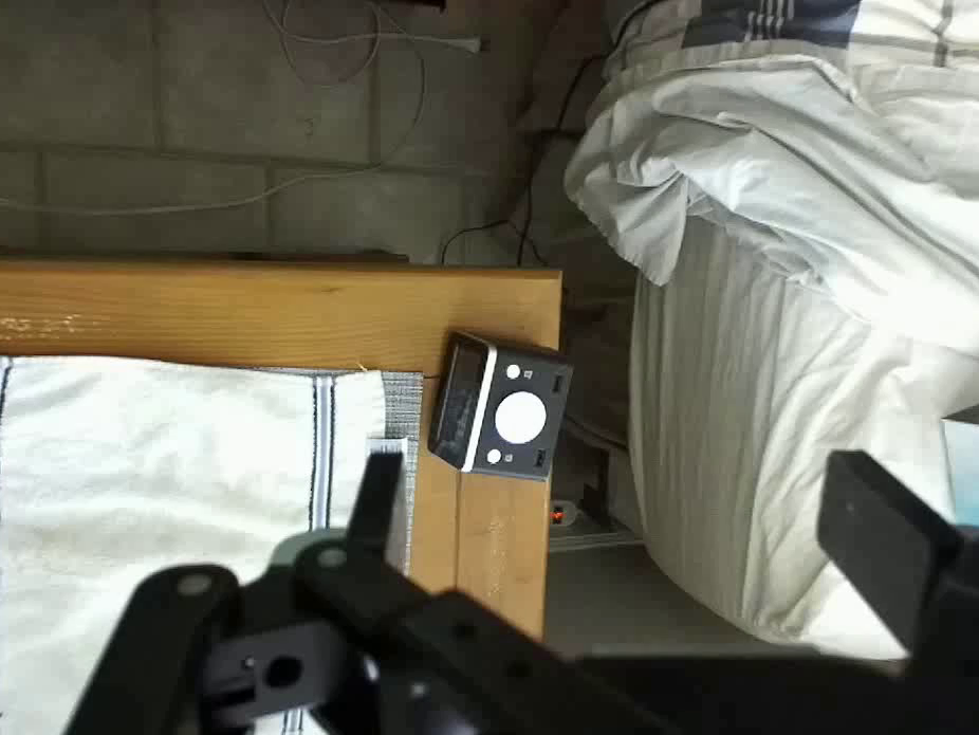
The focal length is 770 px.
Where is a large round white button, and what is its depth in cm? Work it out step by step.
Position in the image: (519, 419)
Endpoints: (520, 391), (520, 443)
Apparent span = 443 - 391 = 52 px
Physical span ≈ 3.9 cm
Depth = focal length · physical span / apparent span = 770 · 3.9 / 52 = 57.8 cm
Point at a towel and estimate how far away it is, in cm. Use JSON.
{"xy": [110, 469], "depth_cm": 56.4}
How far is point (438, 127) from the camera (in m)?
1.215
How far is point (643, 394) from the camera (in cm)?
99.1
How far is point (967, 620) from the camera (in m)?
0.093
